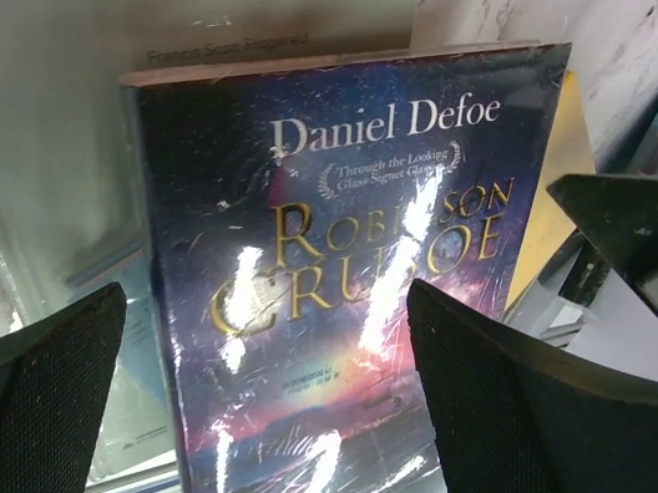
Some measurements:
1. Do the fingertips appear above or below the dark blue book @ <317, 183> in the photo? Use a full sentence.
In the photo, the fingertips are below the dark blue book @ <317, 183>.
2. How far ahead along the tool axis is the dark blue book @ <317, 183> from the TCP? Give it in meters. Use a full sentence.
Looking down the gripper's axis, the fingertips are behind the dark blue book @ <317, 183> by 0.021 metres.
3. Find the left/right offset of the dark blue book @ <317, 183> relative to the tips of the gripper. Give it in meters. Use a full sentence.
For the fingers to line up with the dark blue book @ <317, 183>, the hand should shift 0.016 metres right.
